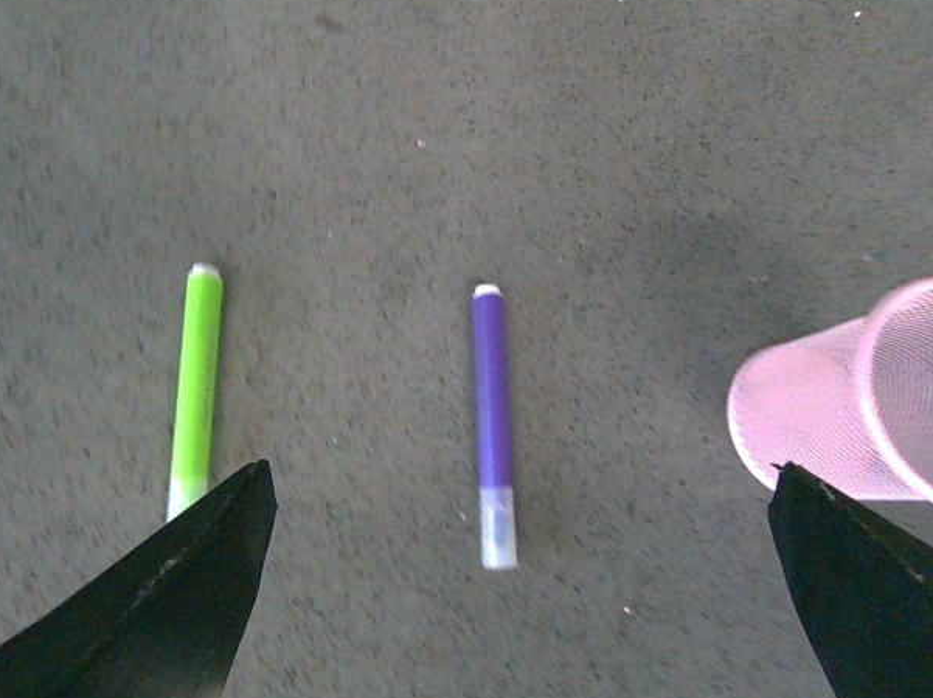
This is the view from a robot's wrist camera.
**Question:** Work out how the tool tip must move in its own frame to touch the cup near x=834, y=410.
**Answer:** Right 13.7 cm, down 6.8 cm, forward 12.0 cm

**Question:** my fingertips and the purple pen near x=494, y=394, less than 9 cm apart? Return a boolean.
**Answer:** False

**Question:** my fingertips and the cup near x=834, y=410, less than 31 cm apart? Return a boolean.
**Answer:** True

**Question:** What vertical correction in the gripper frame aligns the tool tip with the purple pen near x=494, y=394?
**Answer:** Down 9.0 cm

